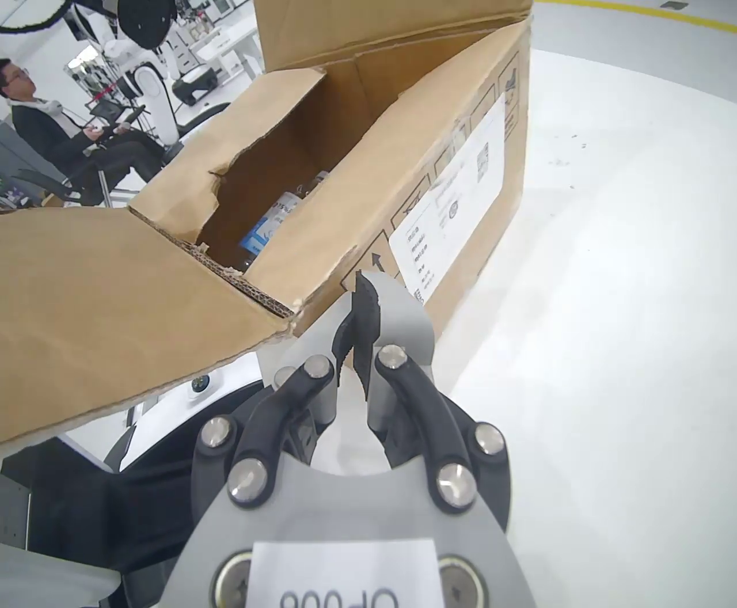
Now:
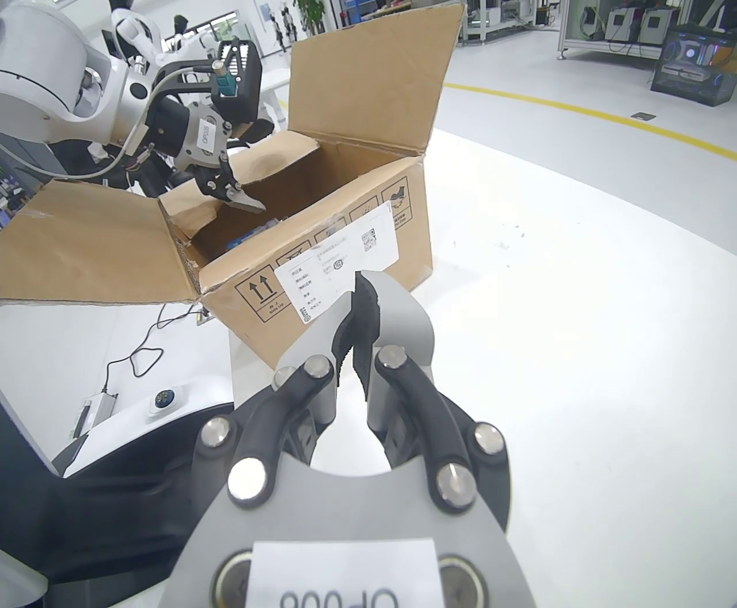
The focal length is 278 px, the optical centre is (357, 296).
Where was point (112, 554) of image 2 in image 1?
[176, 538]
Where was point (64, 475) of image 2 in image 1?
[119, 469]
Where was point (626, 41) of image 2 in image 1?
out of view
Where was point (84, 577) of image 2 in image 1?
[152, 563]
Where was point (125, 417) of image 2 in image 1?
[168, 404]
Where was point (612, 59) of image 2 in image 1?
out of view
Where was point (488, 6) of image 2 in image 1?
out of view
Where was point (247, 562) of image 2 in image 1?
on the gripper
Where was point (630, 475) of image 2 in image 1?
out of view
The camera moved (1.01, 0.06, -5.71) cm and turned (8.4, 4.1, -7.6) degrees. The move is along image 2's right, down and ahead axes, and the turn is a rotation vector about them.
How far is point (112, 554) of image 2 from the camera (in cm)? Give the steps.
Match in image 1: (176, 538)
Lens distortion: too large to triangulate
Depth ≈ 46.5 cm
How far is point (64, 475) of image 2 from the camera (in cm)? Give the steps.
Match in image 1: (119, 469)
Lens distortion: too large to triangulate
Depth ≈ 57.9 cm
